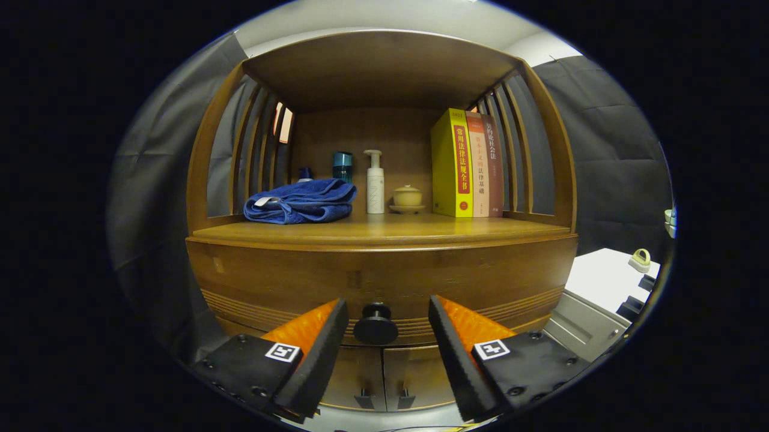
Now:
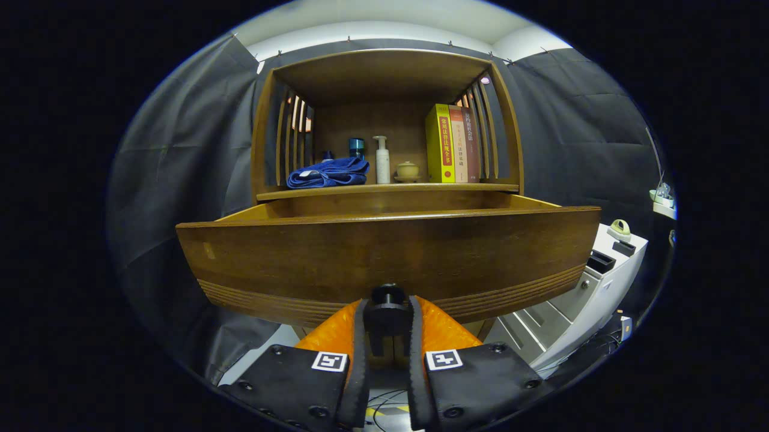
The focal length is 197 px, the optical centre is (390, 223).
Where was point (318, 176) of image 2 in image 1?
[277, 206]
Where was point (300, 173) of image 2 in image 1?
[257, 200]
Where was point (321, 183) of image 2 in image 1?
[282, 218]
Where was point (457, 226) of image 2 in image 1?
moved
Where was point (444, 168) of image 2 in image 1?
[460, 197]
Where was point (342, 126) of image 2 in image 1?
[327, 137]
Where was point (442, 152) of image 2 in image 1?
[457, 175]
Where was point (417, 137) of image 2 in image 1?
[420, 154]
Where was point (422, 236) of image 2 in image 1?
moved
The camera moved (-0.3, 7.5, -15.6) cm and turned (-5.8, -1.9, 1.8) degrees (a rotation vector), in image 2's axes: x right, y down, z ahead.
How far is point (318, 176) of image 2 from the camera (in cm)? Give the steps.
Match in image 1: (277, 206)
Lens distortion: too large to triangulate
Depth by eye ≈ 44.6 cm
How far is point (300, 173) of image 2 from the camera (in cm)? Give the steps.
Match in image 1: (257, 200)
Lens distortion: too large to triangulate
Depth by eye ≈ 45.7 cm
